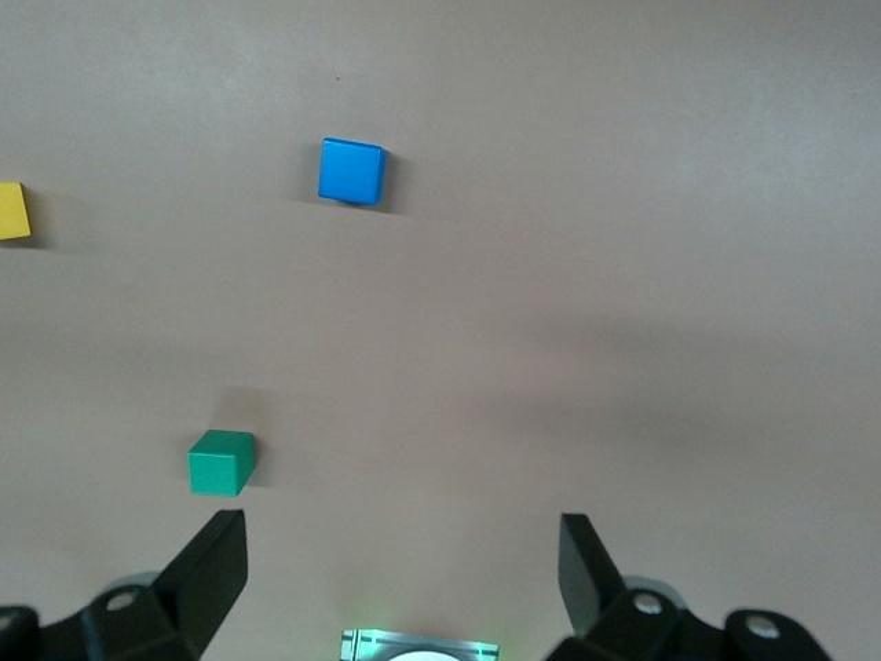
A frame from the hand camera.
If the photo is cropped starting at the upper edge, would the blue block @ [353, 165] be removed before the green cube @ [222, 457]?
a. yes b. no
a
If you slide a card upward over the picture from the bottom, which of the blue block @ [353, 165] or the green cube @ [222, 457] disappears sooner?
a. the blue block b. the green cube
b
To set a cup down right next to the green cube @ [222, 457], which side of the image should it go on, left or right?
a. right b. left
b
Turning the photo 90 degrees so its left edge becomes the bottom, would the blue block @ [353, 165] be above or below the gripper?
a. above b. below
b
